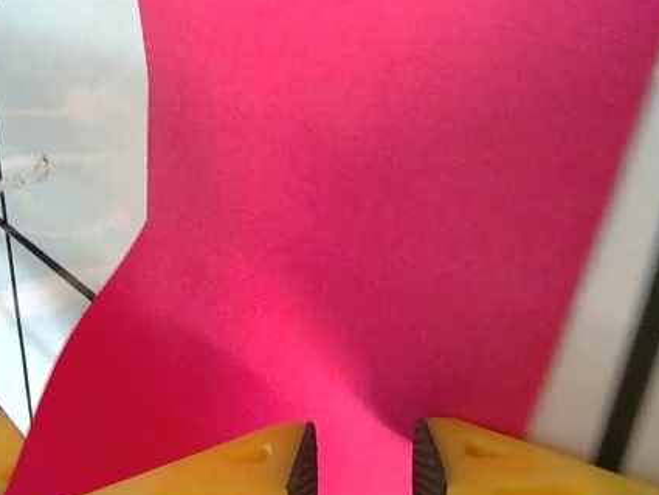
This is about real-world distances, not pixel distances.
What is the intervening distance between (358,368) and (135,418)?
0.067 meters

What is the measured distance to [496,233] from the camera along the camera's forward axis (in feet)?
0.256

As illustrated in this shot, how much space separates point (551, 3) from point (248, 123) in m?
0.056

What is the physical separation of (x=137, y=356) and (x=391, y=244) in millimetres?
81

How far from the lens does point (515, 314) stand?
79 mm

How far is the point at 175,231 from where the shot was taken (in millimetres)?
131

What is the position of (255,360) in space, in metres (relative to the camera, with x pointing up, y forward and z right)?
(-0.022, 0.122, -0.014)

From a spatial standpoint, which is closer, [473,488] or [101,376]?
[473,488]

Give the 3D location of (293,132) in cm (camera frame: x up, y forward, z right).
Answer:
(1.9, 9.9, -0.6)

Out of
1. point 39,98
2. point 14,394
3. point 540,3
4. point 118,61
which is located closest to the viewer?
point 540,3

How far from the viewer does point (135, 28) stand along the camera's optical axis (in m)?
0.126

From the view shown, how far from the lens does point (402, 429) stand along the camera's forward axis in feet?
0.325

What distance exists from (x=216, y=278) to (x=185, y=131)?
30 mm

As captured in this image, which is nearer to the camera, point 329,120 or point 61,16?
point 329,120

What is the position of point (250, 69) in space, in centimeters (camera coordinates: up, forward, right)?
(3.0, 10.3, -1.3)

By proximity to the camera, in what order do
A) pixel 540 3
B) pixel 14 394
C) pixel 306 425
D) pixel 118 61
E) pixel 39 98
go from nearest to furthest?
pixel 540 3 → pixel 306 425 → pixel 118 61 → pixel 39 98 → pixel 14 394

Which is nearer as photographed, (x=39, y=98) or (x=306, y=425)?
(x=306, y=425)

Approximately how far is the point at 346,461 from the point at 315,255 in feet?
0.125

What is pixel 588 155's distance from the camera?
67mm

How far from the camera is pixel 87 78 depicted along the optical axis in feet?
0.480

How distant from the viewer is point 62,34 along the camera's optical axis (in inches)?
5.89

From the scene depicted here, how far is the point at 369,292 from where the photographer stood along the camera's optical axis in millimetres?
96
